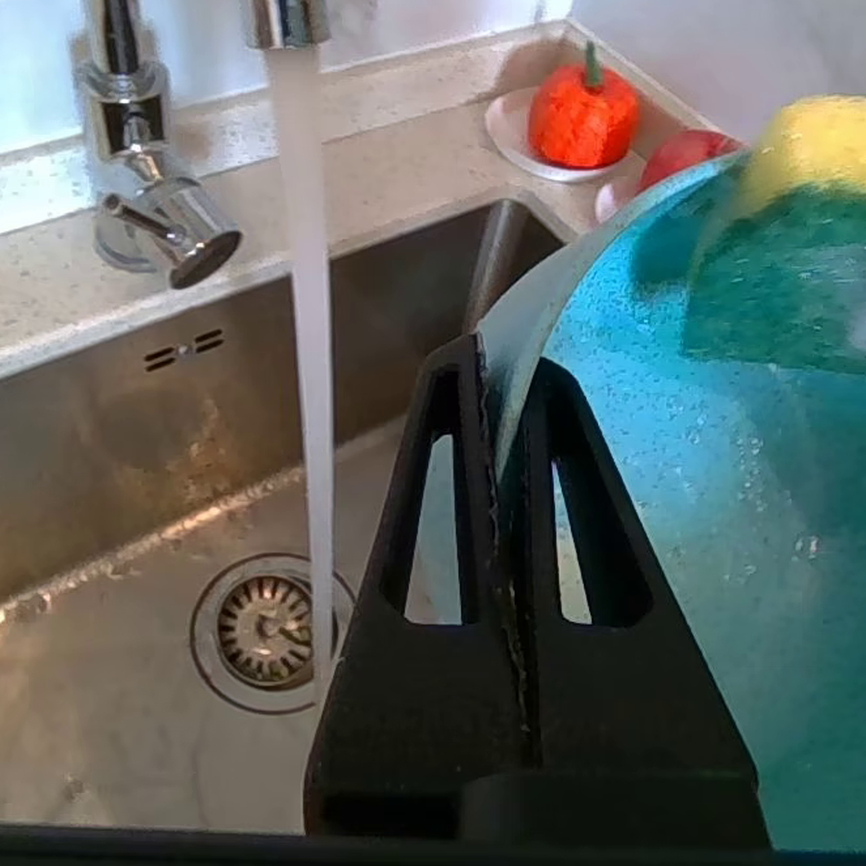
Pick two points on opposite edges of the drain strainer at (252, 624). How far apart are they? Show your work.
Actual size ~ 10.6 cm
Endpoints: (252, 558), (252, 709)
Size in pixels = 709 - 558 = 151 px
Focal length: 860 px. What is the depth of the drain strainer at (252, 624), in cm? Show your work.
Distance = focal length * actual size / size in pixels = 860 * 10.6 / 151 = 60.4 cm
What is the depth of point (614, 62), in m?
0.589
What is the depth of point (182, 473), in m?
0.581
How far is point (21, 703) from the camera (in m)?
0.538
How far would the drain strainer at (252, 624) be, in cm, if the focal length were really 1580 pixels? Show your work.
Distance = focal length * actual size / size in pixels = 1580 * 10.6 / 151 = 110.9 cm
